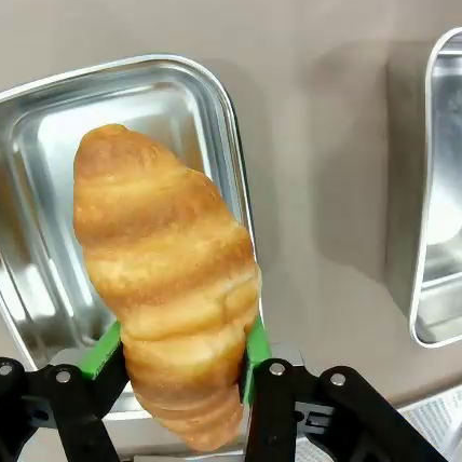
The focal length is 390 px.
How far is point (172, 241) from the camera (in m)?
0.107
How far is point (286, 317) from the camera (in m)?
0.251
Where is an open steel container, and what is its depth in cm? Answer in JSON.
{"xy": [2, 198], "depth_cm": 19.3}
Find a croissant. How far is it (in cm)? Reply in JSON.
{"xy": [162, 268], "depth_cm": 10.5}
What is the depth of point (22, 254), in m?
0.205
